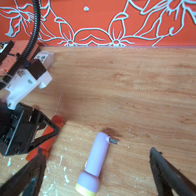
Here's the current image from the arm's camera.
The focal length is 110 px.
The gap from the gripper tips to the purple flashlight seen at (97, 156) is around 7 inches.
